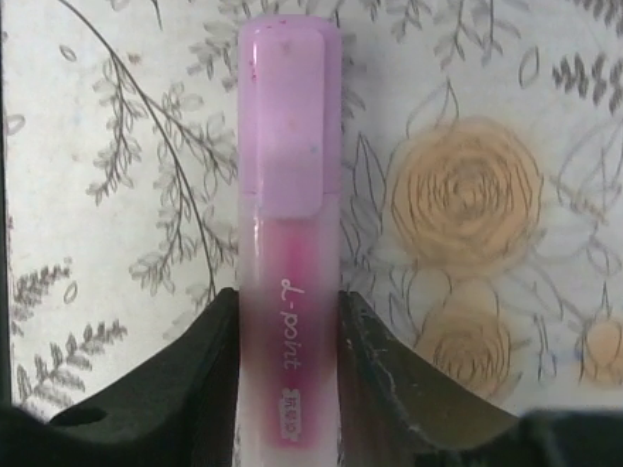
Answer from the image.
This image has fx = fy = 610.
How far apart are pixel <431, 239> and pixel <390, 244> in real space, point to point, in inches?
0.4 inches
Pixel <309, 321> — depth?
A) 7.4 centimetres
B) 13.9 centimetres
B) 13.9 centimetres
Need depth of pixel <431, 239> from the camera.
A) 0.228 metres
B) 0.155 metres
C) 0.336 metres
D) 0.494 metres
B) 0.155 metres
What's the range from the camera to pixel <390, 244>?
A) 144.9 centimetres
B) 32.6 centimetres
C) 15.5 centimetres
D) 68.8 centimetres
C) 15.5 centimetres
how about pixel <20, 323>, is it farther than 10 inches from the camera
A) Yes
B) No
B) No
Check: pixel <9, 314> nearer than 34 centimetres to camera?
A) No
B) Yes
B) Yes
